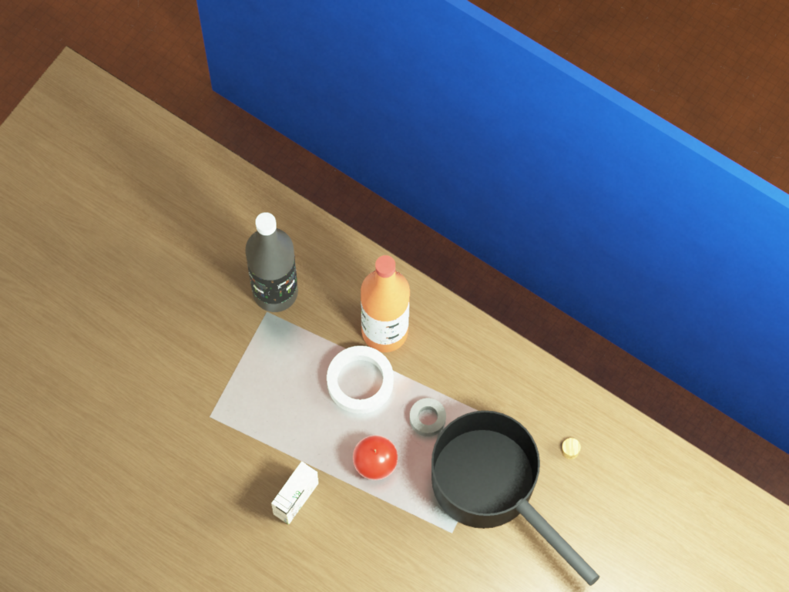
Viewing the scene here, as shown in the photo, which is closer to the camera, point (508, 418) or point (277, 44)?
point (508, 418)

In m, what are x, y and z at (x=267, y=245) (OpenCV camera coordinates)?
(-0.196, -0.078, 3.102)

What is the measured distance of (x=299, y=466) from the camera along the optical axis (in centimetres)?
315.6

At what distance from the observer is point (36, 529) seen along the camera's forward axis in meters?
3.194

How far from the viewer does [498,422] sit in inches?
125.99

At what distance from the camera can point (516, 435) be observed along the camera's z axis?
3211 mm

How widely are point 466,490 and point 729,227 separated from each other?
625 millimetres

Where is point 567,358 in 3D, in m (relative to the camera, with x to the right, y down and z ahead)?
(0.353, 0.128, 4.107)

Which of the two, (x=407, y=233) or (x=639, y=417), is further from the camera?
(x=407, y=233)

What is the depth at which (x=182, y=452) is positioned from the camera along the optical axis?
10.627 ft

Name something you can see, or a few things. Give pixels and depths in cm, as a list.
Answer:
- box (294, 492): 314.1 cm

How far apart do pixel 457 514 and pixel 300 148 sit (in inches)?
52.03

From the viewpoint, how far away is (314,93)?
13.022 feet

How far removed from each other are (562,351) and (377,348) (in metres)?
0.907

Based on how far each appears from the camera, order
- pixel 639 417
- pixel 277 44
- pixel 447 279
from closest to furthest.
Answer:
pixel 639 417
pixel 277 44
pixel 447 279

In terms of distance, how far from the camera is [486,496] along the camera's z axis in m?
3.213

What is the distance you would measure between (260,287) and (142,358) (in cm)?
23.8

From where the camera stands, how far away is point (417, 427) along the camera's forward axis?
3.236m
